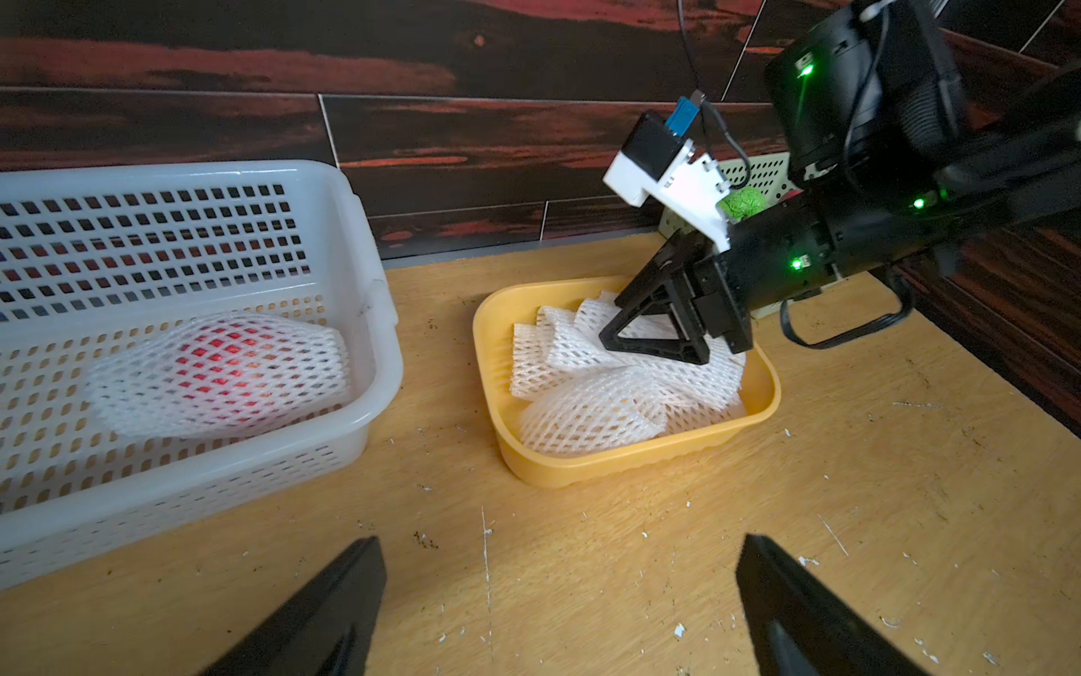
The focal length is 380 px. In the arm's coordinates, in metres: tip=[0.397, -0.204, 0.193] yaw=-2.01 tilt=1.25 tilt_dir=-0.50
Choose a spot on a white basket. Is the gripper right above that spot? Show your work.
White basket: at (363, 234)
Spot straight below the gripper: (499, 661)
Gap right in the image ≈ -0.130 m
Gap up in the image ≈ 0.216 m
Image right, in the arm's axes = (cos(yaw), sin(yaw)) = (cos(-2.01), sin(-2.01)) = (-0.425, -0.905)
Image up, in the arm's axes = (-sin(yaw), cos(yaw)) = (0.905, -0.425)
Move = gap right · image right + gap up · image up = -0.130 · (-0.425, -0.905) + 0.216 · (0.905, -0.425) = (0.251, 0.026) m
Goal = tip + move = (0.397, -0.204) + (0.251, 0.026) = (0.648, -0.178) m
Length of the move = √(0.251² + 0.026²) = 0.252 m
Lined up (within 0.02 m)? 0.252 ≥ 0.02, so no
